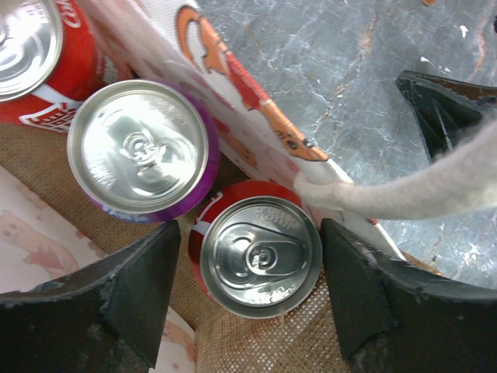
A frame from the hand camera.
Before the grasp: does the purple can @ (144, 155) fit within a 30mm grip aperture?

no

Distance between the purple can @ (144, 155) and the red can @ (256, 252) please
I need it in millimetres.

59mm

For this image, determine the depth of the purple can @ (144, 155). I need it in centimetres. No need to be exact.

12cm

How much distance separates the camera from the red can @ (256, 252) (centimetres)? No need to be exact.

12cm

